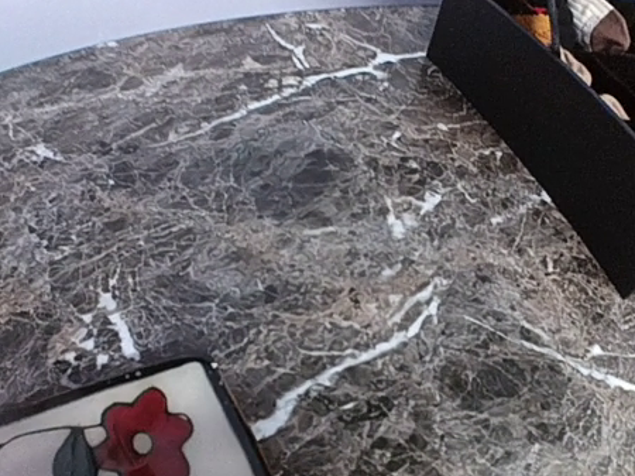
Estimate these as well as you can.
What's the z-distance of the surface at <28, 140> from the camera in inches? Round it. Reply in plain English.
I'd say 11 inches.
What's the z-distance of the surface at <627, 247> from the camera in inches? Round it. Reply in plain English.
I'd say 9 inches.
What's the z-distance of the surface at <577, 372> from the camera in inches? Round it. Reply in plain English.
I'd say 8 inches.
